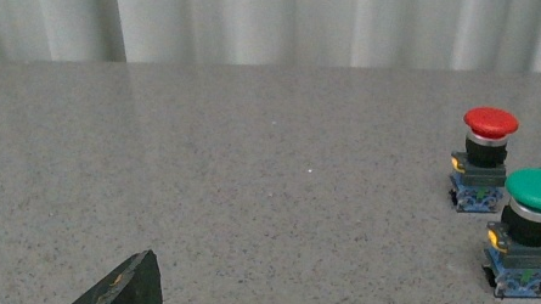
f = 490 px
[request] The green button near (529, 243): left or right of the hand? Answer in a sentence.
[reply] To line up with the green button near (529, 243), the gripper must shift right.
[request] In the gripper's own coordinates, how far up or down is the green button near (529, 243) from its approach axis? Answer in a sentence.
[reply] For the arm to point straight at the green button near (529, 243), its up/down shift in the gripper's frame is 11.6 cm down.
